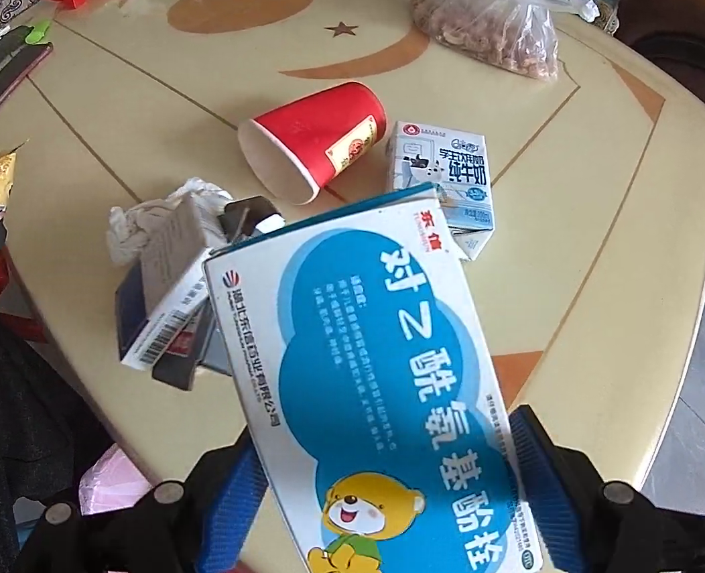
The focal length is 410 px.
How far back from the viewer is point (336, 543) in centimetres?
8.5

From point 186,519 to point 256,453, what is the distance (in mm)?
28

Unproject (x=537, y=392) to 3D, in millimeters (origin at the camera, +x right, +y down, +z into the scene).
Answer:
(113, 65, 230)

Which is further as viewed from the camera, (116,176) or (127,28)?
(127,28)

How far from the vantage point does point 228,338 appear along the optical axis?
9.1cm

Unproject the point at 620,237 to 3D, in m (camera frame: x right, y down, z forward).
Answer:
(0.219, -0.043, 0.286)

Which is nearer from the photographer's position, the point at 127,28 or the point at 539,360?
the point at 539,360

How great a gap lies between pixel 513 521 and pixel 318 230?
3.43 inches

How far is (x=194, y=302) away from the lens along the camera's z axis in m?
0.196

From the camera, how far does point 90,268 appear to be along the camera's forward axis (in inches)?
10.26

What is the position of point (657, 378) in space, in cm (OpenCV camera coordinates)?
(21.9, 6.5, 23.3)

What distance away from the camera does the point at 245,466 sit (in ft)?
0.290

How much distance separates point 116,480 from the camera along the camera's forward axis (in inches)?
15.35

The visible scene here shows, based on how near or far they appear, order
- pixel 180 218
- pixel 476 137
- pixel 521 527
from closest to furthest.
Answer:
pixel 521 527
pixel 180 218
pixel 476 137

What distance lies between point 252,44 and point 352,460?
1.441 feet

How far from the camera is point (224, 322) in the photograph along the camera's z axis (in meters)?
0.092

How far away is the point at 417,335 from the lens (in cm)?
9.2

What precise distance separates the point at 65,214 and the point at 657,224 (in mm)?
518

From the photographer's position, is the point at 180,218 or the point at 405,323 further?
the point at 180,218

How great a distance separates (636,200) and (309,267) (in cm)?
35.2

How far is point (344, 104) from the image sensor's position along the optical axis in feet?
0.857

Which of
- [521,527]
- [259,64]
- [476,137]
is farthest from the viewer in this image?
[259,64]
